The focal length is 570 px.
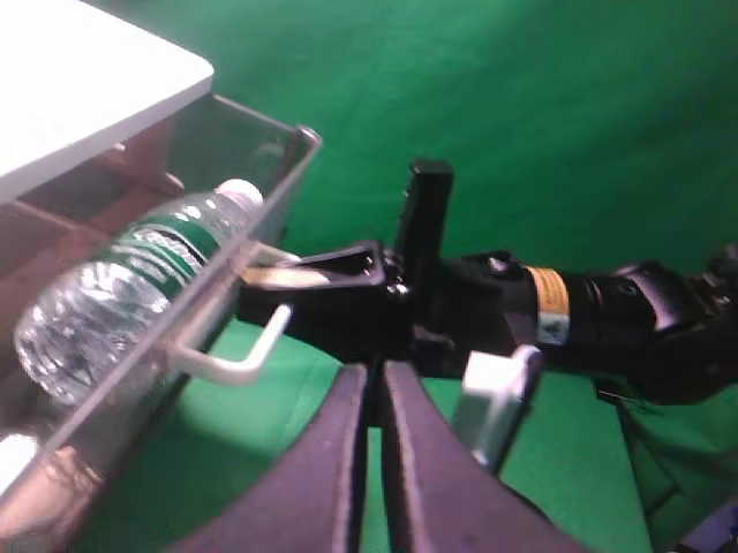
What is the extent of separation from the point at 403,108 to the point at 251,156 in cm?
21.7

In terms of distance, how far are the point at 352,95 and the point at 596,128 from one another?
0.237 meters

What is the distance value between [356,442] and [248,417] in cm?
47.7

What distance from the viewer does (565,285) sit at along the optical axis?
31.9 centimetres

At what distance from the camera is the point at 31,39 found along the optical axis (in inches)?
13.17

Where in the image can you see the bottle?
[128,289]

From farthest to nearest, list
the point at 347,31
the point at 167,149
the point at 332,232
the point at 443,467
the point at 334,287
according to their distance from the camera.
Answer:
1. the point at 332,232
2. the point at 347,31
3. the point at 167,149
4. the point at 334,287
5. the point at 443,467

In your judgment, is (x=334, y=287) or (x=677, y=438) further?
(x=677, y=438)

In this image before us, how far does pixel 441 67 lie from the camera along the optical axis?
536 millimetres

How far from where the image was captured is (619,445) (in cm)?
68.9

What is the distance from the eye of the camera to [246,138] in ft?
1.279

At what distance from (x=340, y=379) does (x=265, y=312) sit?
18.6 centimetres

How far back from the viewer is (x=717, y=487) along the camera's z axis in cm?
69.0

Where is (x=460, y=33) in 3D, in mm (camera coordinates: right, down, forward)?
(83, -203, 517)

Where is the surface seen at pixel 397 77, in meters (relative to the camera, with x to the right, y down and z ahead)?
(0.027, -0.174, 0.548)

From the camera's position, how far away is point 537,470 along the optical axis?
0.605 m

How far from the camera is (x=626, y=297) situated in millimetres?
319

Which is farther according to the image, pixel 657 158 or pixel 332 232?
pixel 332 232

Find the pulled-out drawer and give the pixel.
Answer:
(248, 236)
